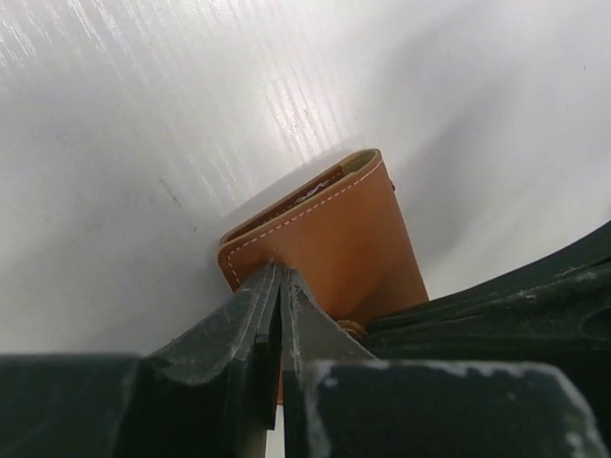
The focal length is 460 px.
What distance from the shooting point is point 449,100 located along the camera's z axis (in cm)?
21.3

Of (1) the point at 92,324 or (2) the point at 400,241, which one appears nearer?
(1) the point at 92,324

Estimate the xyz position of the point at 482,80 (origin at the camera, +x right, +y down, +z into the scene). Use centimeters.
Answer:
(8.6, -7.3, 22.5)

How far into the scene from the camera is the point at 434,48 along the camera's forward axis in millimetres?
201

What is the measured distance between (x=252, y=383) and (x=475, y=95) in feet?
0.62

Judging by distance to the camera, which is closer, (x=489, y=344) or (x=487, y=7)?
(x=489, y=344)

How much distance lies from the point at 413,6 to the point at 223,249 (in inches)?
5.09

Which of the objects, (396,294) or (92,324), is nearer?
(92,324)

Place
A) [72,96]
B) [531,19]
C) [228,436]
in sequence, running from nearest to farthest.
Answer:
[228,436]
[72,96]
[531,19]

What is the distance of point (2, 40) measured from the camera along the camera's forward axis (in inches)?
4.37

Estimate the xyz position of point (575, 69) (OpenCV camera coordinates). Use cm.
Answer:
(16.2, -9.6, 27.7)

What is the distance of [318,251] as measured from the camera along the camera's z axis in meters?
0.15

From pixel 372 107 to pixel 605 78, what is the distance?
212 millimetres

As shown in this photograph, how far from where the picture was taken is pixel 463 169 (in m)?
0.23

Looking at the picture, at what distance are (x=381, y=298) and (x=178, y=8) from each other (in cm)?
12.1

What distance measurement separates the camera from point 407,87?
19.6 cm

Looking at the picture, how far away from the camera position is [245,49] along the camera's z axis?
0.15 meters

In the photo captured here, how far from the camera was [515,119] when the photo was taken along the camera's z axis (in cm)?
24.8

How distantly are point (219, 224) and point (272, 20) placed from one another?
2.80 inches

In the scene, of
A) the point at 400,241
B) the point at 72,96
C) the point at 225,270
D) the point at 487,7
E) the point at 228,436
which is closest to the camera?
the point at 228,436

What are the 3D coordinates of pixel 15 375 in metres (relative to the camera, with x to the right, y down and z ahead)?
(-0.022, 0.011, 0.034)

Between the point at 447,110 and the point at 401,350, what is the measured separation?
12.1 centimetres

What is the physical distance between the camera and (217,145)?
15.0cm
